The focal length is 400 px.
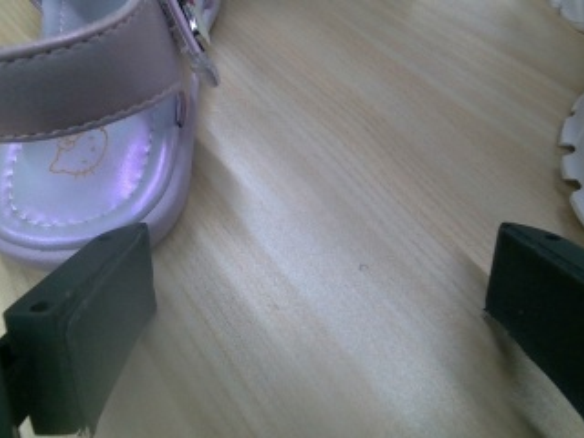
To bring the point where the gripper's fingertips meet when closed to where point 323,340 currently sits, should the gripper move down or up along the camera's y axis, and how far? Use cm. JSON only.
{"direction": "down", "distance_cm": 2.3}

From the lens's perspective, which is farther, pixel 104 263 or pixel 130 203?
pixel 130 203

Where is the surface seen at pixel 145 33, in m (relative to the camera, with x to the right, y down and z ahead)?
(-0.027, -0.034, 0.073)

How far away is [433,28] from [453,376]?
4.90 inches

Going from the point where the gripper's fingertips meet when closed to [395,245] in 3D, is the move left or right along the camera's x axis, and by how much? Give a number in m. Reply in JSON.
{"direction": "right", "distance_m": 0.022}

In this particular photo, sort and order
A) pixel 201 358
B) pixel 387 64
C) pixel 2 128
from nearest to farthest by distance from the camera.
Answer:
pixel 2 128, pixel 201 358, pixel 387 64

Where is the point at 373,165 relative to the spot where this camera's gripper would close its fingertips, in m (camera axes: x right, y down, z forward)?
(0.018, -0.023, 0.009)

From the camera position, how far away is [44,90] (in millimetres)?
64

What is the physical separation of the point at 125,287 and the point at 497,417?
8.5 cm

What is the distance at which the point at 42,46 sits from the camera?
6.0cm

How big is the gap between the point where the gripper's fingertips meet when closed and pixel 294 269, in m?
0.01

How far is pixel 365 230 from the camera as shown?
11.1 cm

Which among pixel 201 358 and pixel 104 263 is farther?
pixel 201 358

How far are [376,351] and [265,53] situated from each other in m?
0.11

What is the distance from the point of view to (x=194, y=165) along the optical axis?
0.398ft

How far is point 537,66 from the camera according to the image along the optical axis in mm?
141

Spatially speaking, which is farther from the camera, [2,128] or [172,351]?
[172,351]

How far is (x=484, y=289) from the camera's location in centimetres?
10.3

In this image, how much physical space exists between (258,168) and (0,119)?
67mm

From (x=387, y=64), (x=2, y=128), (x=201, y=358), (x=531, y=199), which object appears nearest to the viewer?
(x=2, y=128)

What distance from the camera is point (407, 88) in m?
0.14

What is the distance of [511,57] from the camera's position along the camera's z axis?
0.14 m

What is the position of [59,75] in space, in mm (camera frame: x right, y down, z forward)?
(-38, -23, 63)

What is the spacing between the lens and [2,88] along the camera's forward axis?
62mm

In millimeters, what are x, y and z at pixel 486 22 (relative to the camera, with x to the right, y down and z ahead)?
(74, -75, 152)

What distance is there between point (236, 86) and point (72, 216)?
0.07 metres
